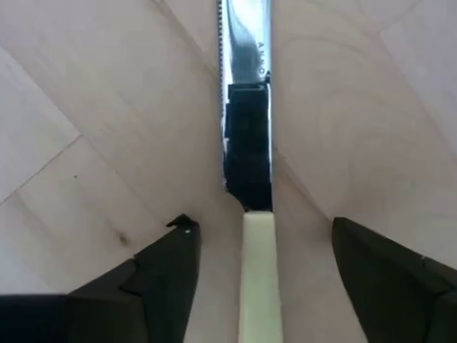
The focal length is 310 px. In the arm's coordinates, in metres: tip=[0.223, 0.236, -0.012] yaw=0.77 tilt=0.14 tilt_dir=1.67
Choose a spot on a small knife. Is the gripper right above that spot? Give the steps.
Small knife: at (252, 191)
Spot straight below the gripper: (264, 228)
Error right in the image ≈ -0.005 m
Error up in the image ≈ 0.015 m
Image right, in the arm's axes = (cos(yaw), sin(yaw)) = (cos(0.77), sin(0.77)) = (0.718, 0.696)
Image up, in the arm's axes = (-sin(yaw), cos(yaw)) = (-0.696, 0.718)
Move = error right · image right + error up · image up = -0.005 · (0.718, 0.696) + 0.015 · (-0.696, 0.718) = (-0.014, 0.007) m
New position = tip + move = (0.223, 0.236) + (-0.014, 0.007) = (0.209, 0.243) m
Distance to move = √((-0.014)² + 0.007²) = 0.016 m
Lined up (within 0.02 m)? 0.016 < 0.02, so yes
